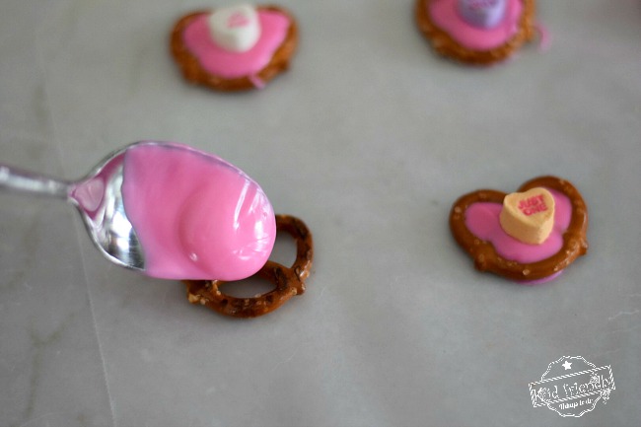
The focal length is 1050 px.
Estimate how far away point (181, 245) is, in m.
0.302
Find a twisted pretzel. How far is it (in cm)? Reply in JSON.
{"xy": [268, 273], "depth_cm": 32.5}
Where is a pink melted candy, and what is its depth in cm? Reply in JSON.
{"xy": [195, 214], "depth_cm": 29.7}
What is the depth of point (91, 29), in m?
0.392
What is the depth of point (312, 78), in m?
0.375
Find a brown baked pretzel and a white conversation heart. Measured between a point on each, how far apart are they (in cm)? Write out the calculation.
Brown baked pretzel: at (515, 267), depth ≈ 32.1 cm
White conversation heart: at (235, 28), depth ≈ 36.0 cm
Gap across the image ≈ 11.9 cm
Depth gap = 36.0 − 32.1 = 3.9 cm
Distance = √(gap across the image² + depth gap²) = √(11.9² + 3.9²) = 12.5 cm
